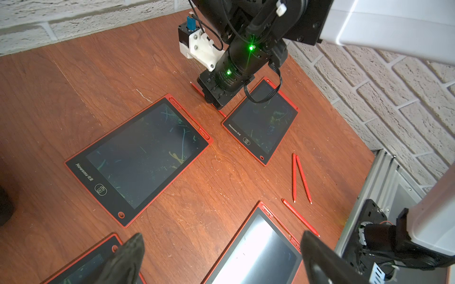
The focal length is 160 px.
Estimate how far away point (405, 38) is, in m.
0.139
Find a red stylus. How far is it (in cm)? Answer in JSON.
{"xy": [294, 181], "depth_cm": 38.4}
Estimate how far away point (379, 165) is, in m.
0.500
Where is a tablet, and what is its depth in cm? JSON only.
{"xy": [125, 169], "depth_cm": 28.6}
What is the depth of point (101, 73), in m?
0.326
